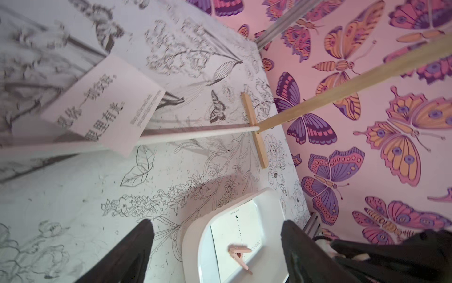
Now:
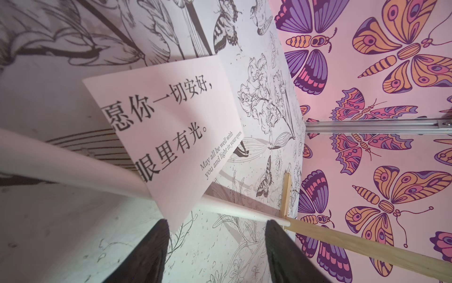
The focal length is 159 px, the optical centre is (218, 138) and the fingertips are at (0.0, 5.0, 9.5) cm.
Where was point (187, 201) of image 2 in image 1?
[129, 141]
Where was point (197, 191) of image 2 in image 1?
[134, 134]
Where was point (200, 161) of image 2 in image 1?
[129, 120]
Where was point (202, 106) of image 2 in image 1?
[113, 91]
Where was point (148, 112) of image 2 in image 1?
[79, 113]
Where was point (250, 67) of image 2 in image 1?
[148, 39]
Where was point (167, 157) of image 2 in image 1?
[102, 127]
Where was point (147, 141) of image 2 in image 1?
[86, 125]
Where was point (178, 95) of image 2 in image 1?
[92, 95]
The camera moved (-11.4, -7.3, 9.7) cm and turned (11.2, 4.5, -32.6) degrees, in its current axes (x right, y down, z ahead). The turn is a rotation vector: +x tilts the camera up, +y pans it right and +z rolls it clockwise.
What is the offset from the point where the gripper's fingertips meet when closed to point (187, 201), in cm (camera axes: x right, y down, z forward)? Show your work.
Same point in image 1: (129, 141)
Lens distortion: small
With the camera's turn undone = (129, 141) rotated by (-11.2, -4.5, 32.6) degrees = (118, 117)
Parallax in y = 117 − 201 = -84 px
Pixels from centre = 117 − 138 = -21 px
Depth = (focal length × move down − pixels from centre × move ahead) ÷ parallax = (159 × (-7.3) − (-21) × 9.7) ÷ (-84) = (-1160.7 − (-203.7)) ÷ (-84) = -957 ÷ (-84) = 11.4 cm
Right of the camera ≈ -2.3 cm
Down from the camera ≈ 4.2 cm
From the fingertips = (right, down, depth) − fingertips = (-2.3, 4.2, 11.4) − (0.0, 5.0, 9.5) = (-2.3, -0.8, 1.9) cm
Would closing now pinch that exact spot? no
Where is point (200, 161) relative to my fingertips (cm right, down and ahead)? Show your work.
Same point in image 1: (129, 120)
Lens distortion: small
With the camera's turn undone = (129, 120) rotated by (-11.2, -4.5, 32.6) degrees = (132, 100)
Parallax in x = 132 − 200 = -68 px
Pixels from centre = 132 − 218 = -86 px
Depth = (focal length × move right − pixels from centre × move ahead) ÷ parallax = (159 × (-11.4) − (-86) × 9.7) ÷ (-68) = (-1812.6 − (-834.2)) ÷ (-68) = -978.4 ÷ (-68) = 14.4 cm
Right of the camera ≈ -1.6 cm
Down from the camera ≈ 1.9 cm
From the fingertips = (right, down, depth) − fingertips = (-1.6, 1.9, 14.4) − (0.0, 5.0, 9.5) = (-1.6, -3.1, 4.9) cm
Would closing now pinch that exact spot? no
